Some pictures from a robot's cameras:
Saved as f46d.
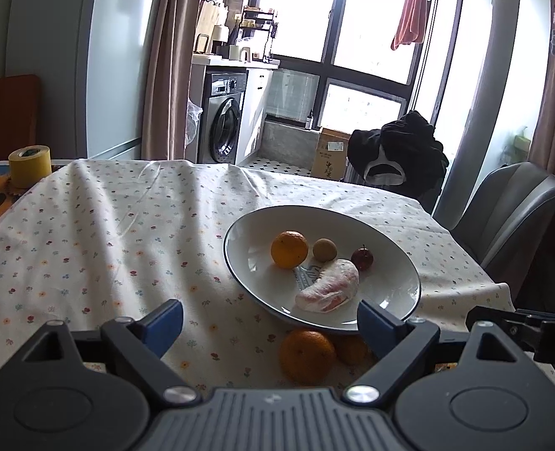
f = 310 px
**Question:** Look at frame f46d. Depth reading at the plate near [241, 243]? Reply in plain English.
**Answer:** Along the camera's viewing axis, the plate near [241, 243] is 32cm out.

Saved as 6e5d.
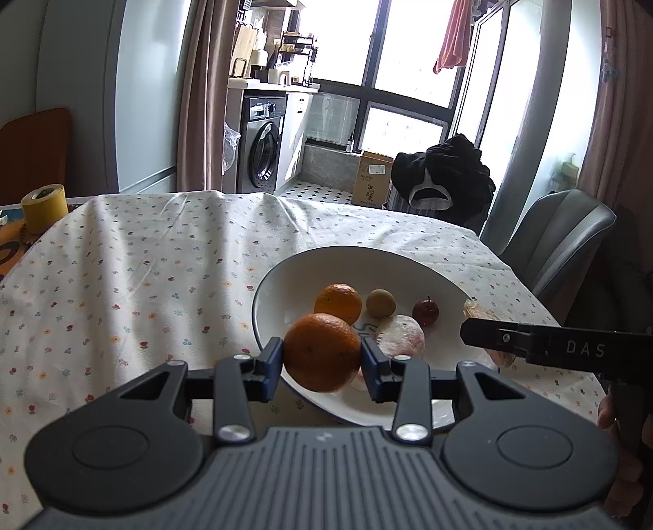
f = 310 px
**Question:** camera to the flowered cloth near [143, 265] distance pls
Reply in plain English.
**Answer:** The flowered cloth near [143, 265] sits 28cm from the camera.

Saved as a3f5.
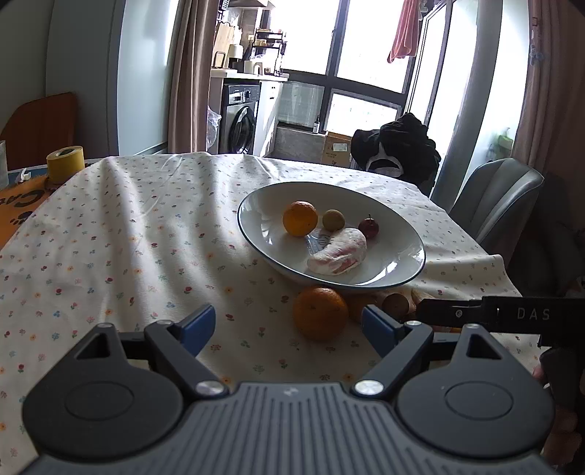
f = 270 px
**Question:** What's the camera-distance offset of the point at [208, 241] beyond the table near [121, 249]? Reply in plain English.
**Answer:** Depth-wise, the point at [208, 241] exceeds the table near [121, 249] by 4cm.

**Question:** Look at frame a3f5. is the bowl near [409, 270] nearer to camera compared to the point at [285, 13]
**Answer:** yes

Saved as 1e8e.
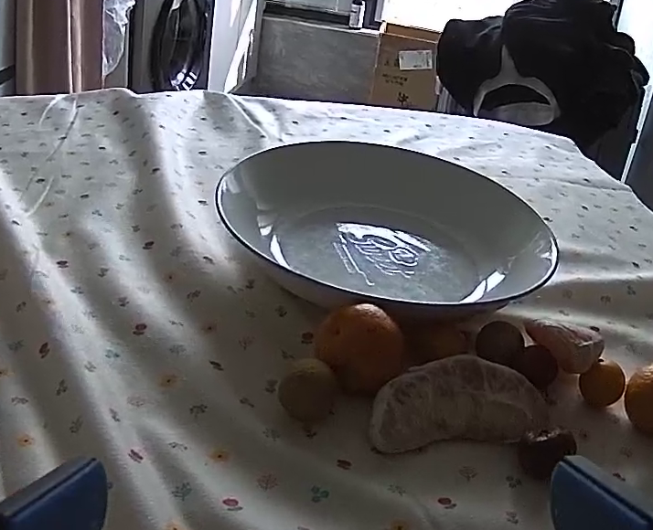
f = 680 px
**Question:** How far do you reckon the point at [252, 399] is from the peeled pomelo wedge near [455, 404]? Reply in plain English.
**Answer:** The distance of the point at [252, 399] from the peeled pomelo wedge near [455, 404] is about 9cm.

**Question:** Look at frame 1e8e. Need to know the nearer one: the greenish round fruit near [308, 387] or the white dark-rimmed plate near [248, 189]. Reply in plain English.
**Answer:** Looking at the greenish round fruit near [308, 387] and the white dark-rimmed plate near [248, 189], what sits nearer the lens is the greenish round fruit.

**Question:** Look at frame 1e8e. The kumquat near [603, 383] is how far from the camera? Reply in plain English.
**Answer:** The photo places the kumquat near [603, 383] at a depth of 32cm.

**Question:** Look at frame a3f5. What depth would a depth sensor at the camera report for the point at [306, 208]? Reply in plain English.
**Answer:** The point at [306, 208] appears at a camera distance of 29cm.

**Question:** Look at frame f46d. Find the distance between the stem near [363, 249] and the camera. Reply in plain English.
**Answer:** From the look of it, the stem near [363, 249] is 35cm from the camera.

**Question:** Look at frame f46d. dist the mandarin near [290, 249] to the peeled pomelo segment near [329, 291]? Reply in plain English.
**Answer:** Measured point to point, the mandarin near [290, 249] and the peeled pomelo segment near [329, 291] are 6cm apart.

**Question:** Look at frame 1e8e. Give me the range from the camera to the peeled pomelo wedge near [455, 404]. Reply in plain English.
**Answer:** The distance from the camera to the peeled pomelo wedge near [455, 404] comes out to 30cm.

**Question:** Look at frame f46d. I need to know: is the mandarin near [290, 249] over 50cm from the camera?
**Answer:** no

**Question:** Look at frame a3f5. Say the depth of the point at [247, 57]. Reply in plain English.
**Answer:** From the lens, the point at [247, 57] is about 229cm away.

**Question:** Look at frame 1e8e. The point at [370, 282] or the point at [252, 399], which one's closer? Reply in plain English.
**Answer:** Of the point at [252, 399] and the point at [370, 282], nearest the camera position is the point at [252, 399].

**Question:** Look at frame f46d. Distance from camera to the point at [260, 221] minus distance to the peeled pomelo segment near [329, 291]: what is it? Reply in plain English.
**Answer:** The offset in depth of the point at [260, 221] relative to the peeled pomelo segment near [329, 291] is 7cm.

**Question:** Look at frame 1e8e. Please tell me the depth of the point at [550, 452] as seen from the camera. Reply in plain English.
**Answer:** The depth of the point at [550, 452] is 27cm.

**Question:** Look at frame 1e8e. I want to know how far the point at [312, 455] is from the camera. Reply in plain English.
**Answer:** The depth of the point at [312, 455] is 28cm.

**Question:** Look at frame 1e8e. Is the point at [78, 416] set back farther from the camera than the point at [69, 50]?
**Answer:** no

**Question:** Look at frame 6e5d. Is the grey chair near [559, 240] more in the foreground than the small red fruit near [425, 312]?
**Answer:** no

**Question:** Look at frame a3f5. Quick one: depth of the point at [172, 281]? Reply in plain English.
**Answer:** In camera coordinates, the point at [172, 281] has a depth of 22cm.

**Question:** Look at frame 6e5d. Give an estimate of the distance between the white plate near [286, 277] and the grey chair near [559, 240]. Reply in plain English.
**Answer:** Measured in 3D, the distance from the white plate near [286, 277] to the grey chair near [559, 240] is 108cm.

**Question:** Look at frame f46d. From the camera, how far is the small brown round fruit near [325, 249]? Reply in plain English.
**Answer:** The small brown round fruit near [325, 249] has a depth from the camera of 34cm.

